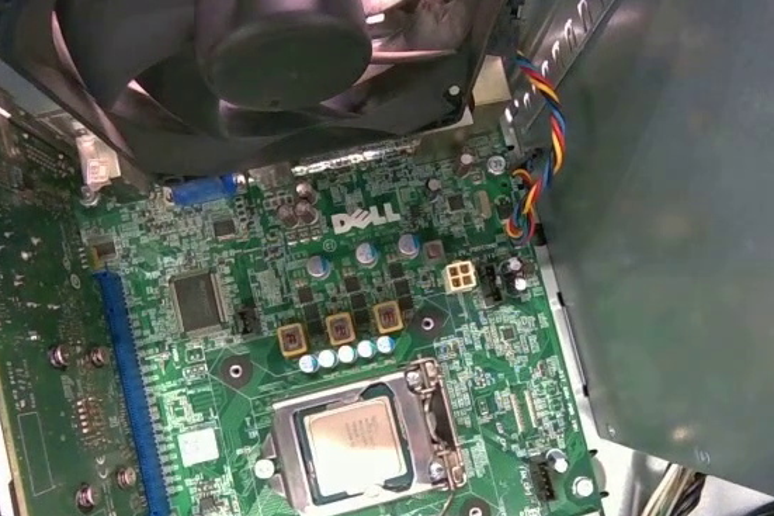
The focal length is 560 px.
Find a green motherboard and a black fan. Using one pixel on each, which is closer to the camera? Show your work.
Green motherboard: at (349, 367), depth: about 21.3 cm
Black fan: at (211, 71), depth: about 11.4 cm
Depths: 11.4 < 21.3
Answer: black fan
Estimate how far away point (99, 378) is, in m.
0.181
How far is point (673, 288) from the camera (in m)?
0.149
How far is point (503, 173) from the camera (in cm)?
22.7
